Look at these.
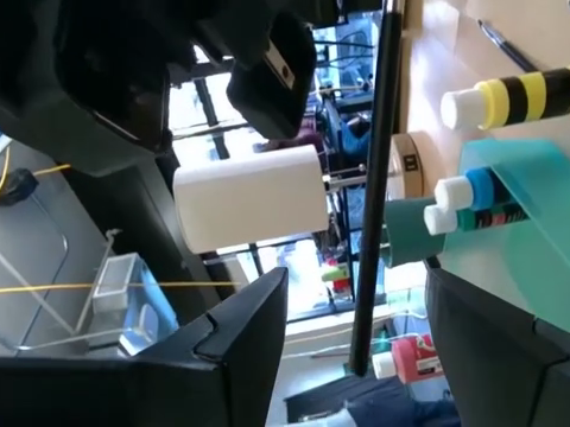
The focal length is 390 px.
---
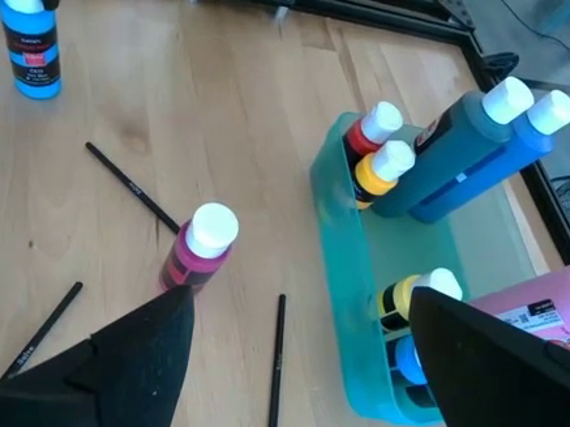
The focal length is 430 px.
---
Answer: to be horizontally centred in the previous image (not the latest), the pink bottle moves left.
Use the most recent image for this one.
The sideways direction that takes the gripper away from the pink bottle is left.
